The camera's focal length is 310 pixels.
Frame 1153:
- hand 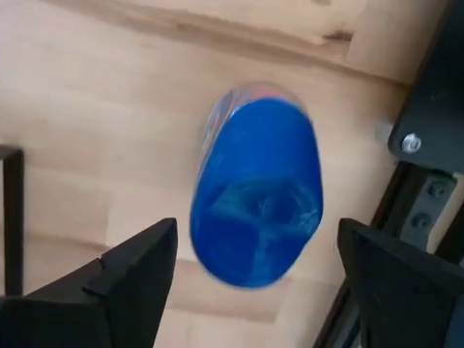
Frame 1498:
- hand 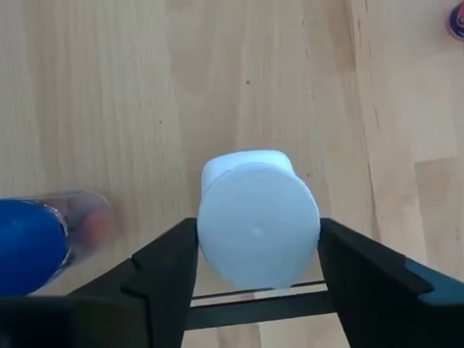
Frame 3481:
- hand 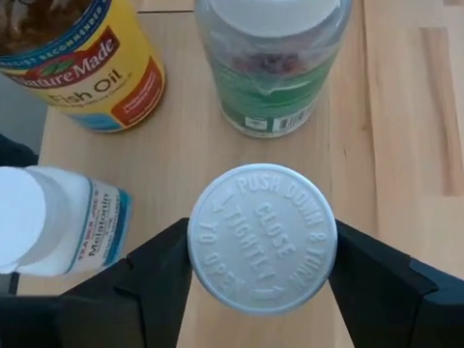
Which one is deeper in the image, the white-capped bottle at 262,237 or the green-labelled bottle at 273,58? The green-labelled bottle
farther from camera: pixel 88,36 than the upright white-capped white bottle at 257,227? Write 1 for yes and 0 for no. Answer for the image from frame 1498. 1
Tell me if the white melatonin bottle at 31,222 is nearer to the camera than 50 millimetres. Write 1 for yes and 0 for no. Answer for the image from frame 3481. 0
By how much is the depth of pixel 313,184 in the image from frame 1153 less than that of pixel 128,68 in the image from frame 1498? 89 millimetres
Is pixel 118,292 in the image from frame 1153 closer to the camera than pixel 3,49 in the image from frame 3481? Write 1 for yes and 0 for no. 1
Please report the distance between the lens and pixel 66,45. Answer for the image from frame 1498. Approx. 181 millimetres
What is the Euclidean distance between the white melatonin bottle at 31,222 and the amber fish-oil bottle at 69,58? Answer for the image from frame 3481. Approx. 68 millimetres
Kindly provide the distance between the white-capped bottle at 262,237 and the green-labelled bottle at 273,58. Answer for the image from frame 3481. Approx. 68 millimetres
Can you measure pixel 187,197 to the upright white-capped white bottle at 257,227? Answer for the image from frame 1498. Approx. 89 millimetres
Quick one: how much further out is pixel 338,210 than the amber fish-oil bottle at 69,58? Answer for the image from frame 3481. Approx. 203 millimetres
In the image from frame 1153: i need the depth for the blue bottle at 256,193 Approx. 89 millimetres
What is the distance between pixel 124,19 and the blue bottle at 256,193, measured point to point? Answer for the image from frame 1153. Approx. 119 millimetres
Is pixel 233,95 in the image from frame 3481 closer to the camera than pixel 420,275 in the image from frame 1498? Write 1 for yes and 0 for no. 0
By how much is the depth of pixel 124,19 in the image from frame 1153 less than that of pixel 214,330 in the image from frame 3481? 27 millimetres
